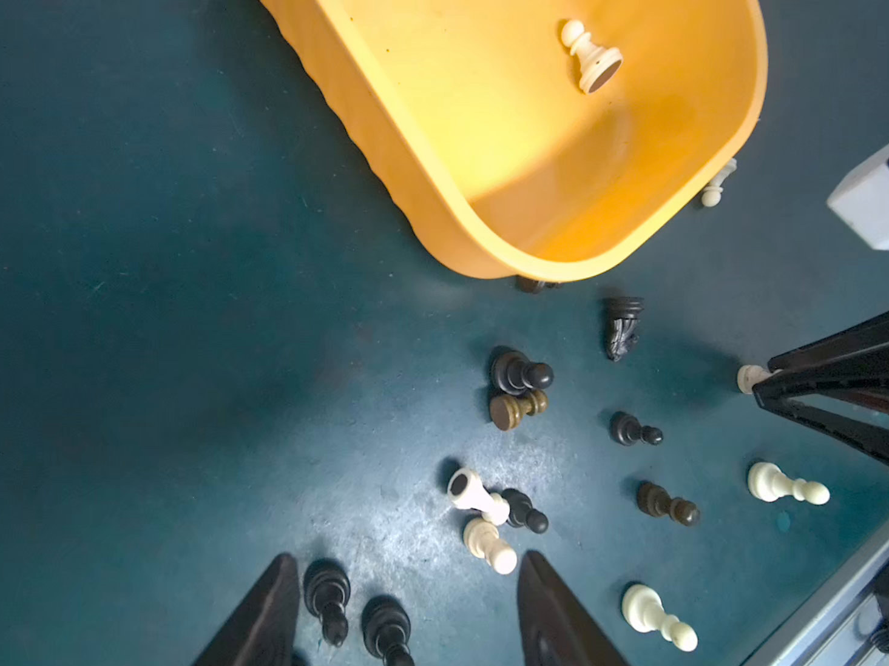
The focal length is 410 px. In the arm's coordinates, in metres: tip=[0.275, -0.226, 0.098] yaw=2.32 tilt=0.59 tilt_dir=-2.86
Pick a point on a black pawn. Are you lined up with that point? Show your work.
Black pawn: pixel (522, 514)
Where the gripper would land: (349, 487)
Error right in the image ≈ 0.079 m
Error up in the image ≈ -0.015 m
Image right, in the arm's axes = (cos(yaw), sin(yaw)) = (cos(2.32), sin(2.32)) = (-0.681, 0.732)
Image up, in the arm's axes = (-sin(yaw), cos(yaw)) = (-0.732, -0.681)
Move = error right * image right + error up * image up = 0.079 * (-0.681, 0.732) + (-0.015) * (-0.732, -0.681) = (-0.043, 0.068) m
New position = tip + move = (0.275, -0.226) + (-0.043, 0.068) = (0.232, -0.158) m
Length of the move = sqrt((-0.043)^2 + 0.068^2) = 0.080 m
Lined up (within 0.02 m)? 0.080 >= 0.02, so no
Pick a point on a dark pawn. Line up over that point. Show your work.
Dark pawn: pixel (385, 617)
Where the gripper would land: (349, 487)
Error right in the image ≈ 0.015 m
Error up in the image ≈ -0.050 m
Image right, in the arm's axes = (cos(yaw), sin(yaw)) = (cos(2.32), sin(2.32)) = (-0.681, 0.732)
Image up, in the arm's axes = (-sin(yaw), cos(yaw)) = (-0.732, -0.681)
Move = error right * image right + error up * image up = 0.015 * (-0.681, 0.732) + (-0.050) * (-0.732, -0.681) = (0.026, 0.045) m
New position = tip + move = (0.275, -0.226) + (0.026, 0.045) = (0.301, -0.181) m
Length of the move = sqrt(0.026^2 + 0.045^2) = 0.052 m
Already lined up (within 0.02 m)? 0.052 >= 0.02, so no
